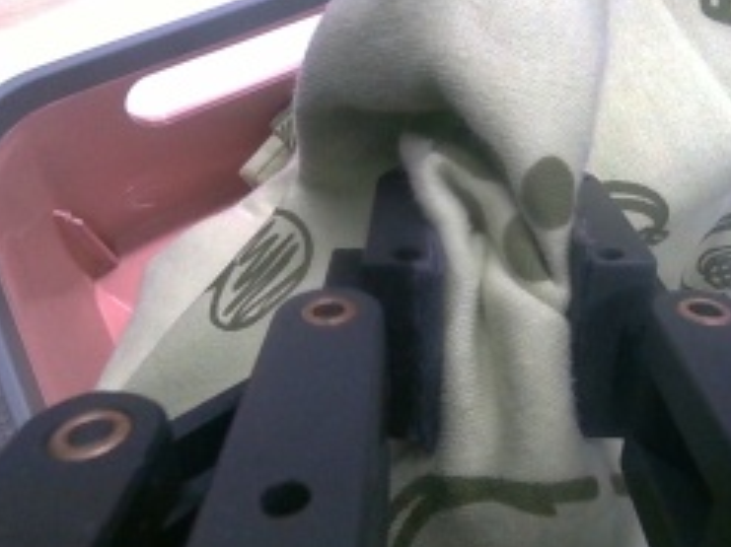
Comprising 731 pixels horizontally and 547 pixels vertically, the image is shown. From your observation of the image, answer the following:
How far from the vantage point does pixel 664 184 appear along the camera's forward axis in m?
0.109

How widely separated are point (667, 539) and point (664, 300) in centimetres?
2.9

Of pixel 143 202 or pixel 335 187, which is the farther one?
pixel 143 202

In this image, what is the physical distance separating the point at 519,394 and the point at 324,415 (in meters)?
0.034

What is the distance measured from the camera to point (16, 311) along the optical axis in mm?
186

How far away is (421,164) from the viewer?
0.324ft

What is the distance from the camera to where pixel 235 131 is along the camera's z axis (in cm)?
26.1

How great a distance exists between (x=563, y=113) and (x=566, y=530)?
0.059m

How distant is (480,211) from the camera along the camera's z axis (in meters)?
0.095

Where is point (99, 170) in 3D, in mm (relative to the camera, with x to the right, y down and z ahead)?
(-94, -37, 240)

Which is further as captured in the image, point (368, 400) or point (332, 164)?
point (332, 164)

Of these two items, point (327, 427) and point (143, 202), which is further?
point (143, 202)

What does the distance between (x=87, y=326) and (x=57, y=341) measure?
34 mm

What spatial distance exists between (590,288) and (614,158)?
3.8cm

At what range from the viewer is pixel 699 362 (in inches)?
2.64

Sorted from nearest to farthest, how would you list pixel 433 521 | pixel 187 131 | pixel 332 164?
pixel 433 521
pixel 332 164
pixel 187 131

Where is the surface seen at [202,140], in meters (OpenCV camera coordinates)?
(-0.062, -0.051, 0.256)

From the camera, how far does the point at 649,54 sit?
0.367 ft

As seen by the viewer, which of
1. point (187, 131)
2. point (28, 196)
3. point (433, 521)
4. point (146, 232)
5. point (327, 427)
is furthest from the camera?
point (146, 232)

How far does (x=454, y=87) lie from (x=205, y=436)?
0.058m

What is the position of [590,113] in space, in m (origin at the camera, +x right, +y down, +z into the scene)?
(0.033, -0.024, 0.092)

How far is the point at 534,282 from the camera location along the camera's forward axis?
3.57 inches

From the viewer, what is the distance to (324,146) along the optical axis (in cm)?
11.2
